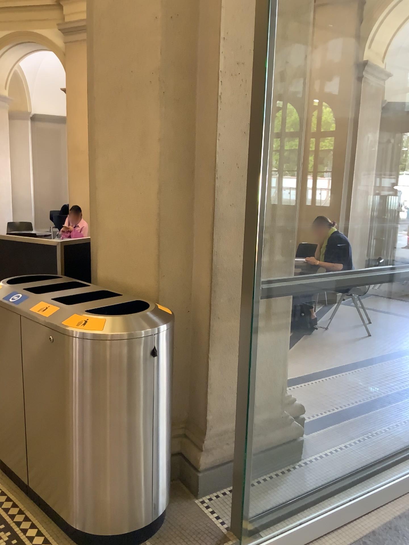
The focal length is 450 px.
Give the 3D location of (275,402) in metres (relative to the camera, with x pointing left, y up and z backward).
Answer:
(-0.40, -0.76, -2.62)

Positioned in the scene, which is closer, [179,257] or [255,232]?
[255,232]

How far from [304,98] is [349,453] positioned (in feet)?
6.73

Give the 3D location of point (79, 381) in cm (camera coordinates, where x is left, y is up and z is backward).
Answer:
(50, -43, -178)

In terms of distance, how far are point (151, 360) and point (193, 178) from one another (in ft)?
3.07

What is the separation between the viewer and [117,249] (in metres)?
2.51

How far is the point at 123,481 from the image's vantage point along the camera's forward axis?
1.87 meters

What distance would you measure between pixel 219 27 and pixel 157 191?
0.78 metres

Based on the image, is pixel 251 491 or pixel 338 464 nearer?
pixel 251 491

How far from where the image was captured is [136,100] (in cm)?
227

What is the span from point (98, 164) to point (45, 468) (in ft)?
5.14

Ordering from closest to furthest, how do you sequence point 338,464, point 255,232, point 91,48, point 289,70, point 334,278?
point 255,232
point 334,278
point 289,70
point 91,48
point 338,464

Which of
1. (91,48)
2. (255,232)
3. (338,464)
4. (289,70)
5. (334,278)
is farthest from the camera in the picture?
(338,464)

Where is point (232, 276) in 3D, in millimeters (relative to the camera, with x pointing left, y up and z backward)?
(-135, -30, -2287)

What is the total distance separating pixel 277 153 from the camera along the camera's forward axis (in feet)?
7.59

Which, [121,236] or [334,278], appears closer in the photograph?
[334,278]

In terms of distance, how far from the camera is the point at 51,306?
2018 millimetres

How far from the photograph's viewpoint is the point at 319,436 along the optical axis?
293 cm

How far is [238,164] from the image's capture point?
7.11ft

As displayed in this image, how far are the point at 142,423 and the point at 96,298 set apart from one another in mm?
693

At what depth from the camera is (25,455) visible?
2287 millimetres

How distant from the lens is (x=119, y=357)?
1.77 m

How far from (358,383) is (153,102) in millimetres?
2768
